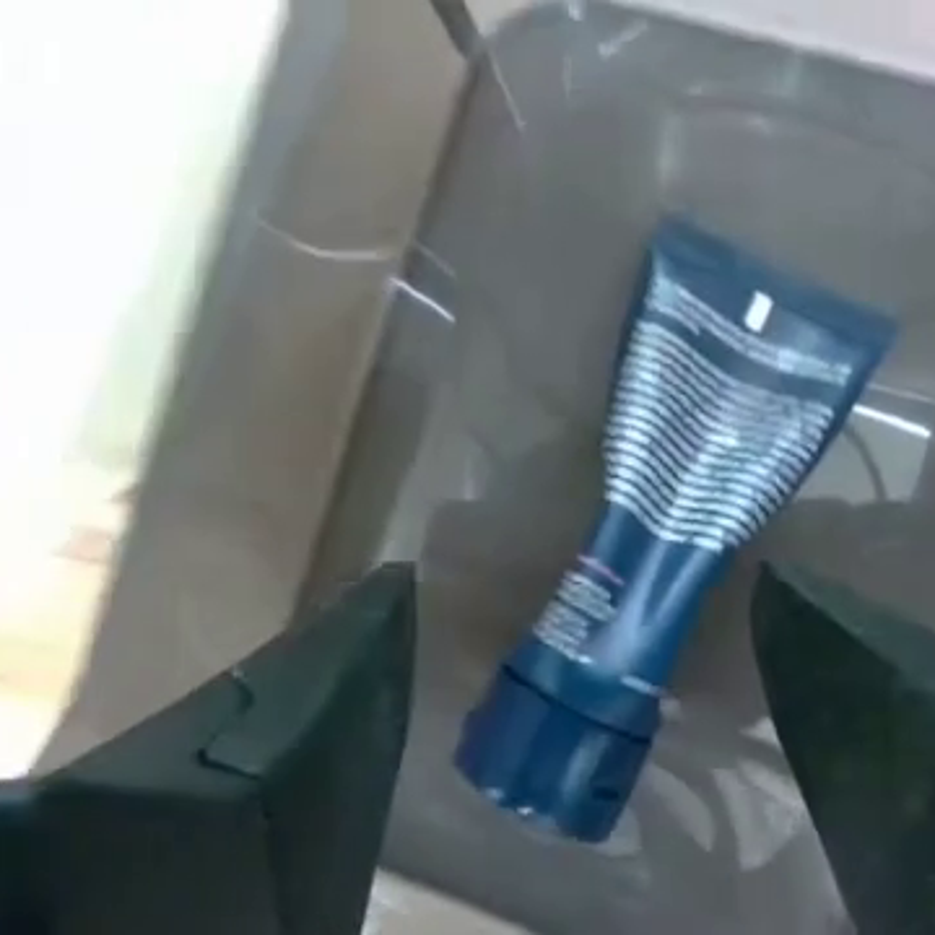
The left/right gap between the gripper fingers and the blue tube measures 0.017 m right.
In camera coordinates, the blue tube has a depth of 0.146 m.
